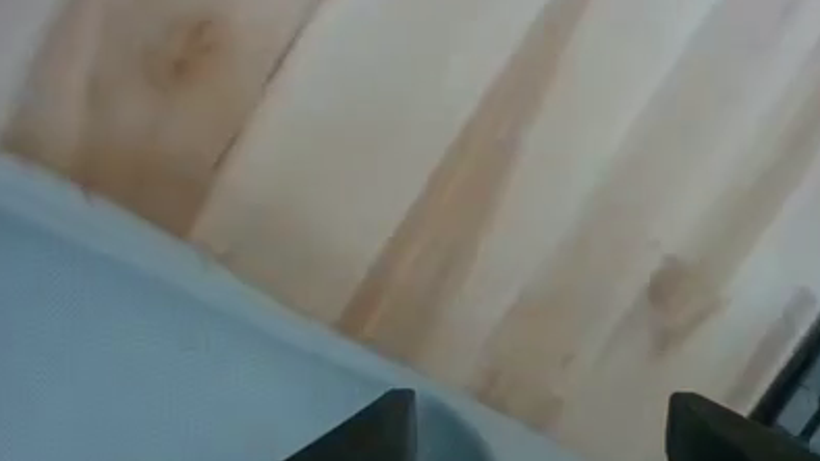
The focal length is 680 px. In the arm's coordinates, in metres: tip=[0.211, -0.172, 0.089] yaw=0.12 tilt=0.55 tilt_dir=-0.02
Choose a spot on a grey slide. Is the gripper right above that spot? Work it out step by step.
Grey slide: pixel (69, 385)
Where the gripper would land: (350, 258)
Gap right in the image ≈ -0.068 m
Gap up in the image ≈ -0.006 m
Image right, in the arm's axes = (cos(yaw), sin(yaw)) = (cos(0.12), sin(0.12)) = (0.993, 0.120)
Image up, in the arm's axes = (-sin(yaw), cos(yaw)) = (-0.120, 0.993)
Move = gap right × image right + gap up × image up = -0.068 × (0.993, 0.120) + (-0.006) × (-0.120, 0.993) = (-0.067, -0.014) m
Target = tip + move = (0.211, -0.172) + (-0.067, -0.014) = (0.144, -0.186) m
Length of the move = √((-0.067)² + (-0.014)²) = 0.068 m
Lined up (within 0.02 m)? 0.068 ≥ 0.02, so no
